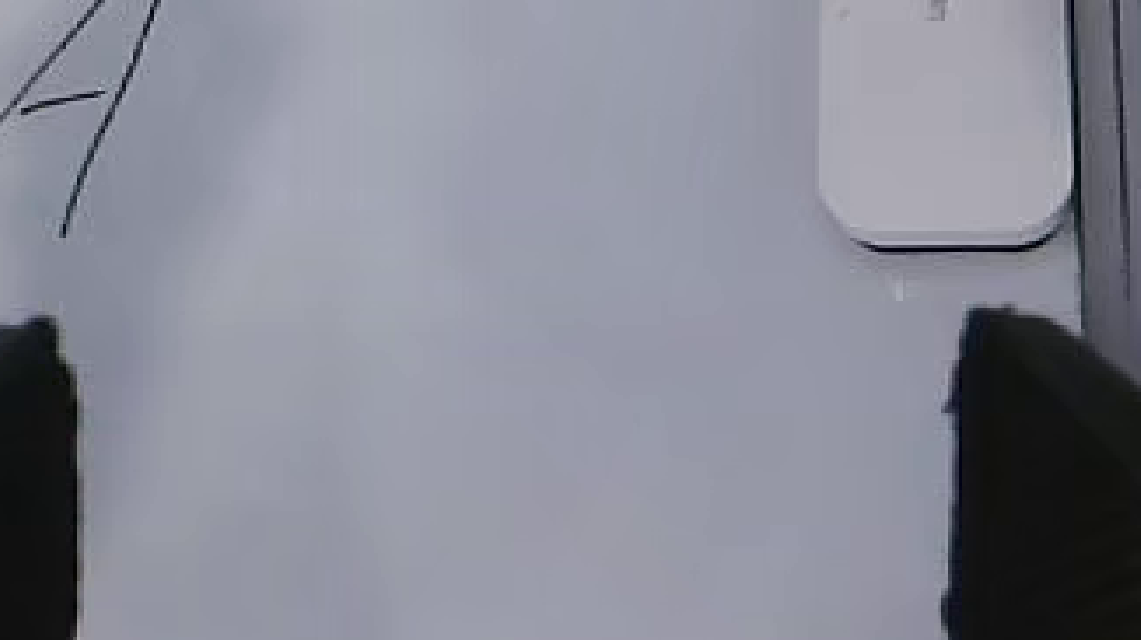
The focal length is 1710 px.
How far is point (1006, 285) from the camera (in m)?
0.43
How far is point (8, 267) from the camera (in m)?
0.54
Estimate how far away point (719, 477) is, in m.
0.43
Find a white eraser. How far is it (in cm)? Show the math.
Position in the image: (946, 89)
Edges: (824, 22), (1065, 22)
Apparent size = 1065 - 824 = 241 px
Physical size ≈ 6.3 cm
Distance = focal length · physical size / apparent size = 1710 · 6.3 / 241 = 44.7 cm
